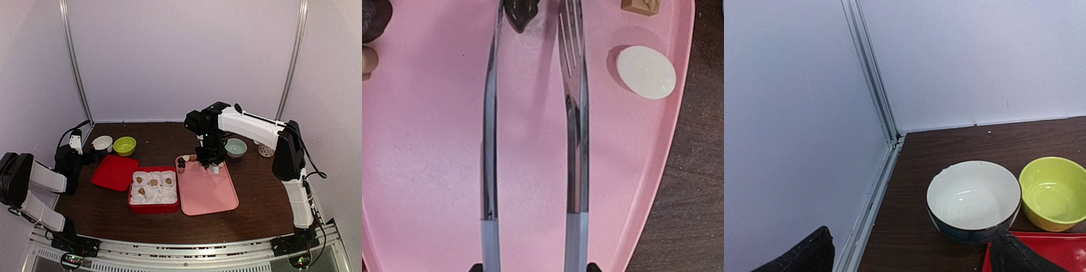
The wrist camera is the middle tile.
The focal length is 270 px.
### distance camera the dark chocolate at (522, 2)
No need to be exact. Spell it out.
Five inches

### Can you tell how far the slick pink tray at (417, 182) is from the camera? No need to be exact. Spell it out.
Six inches

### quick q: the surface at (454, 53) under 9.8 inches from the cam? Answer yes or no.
Yes

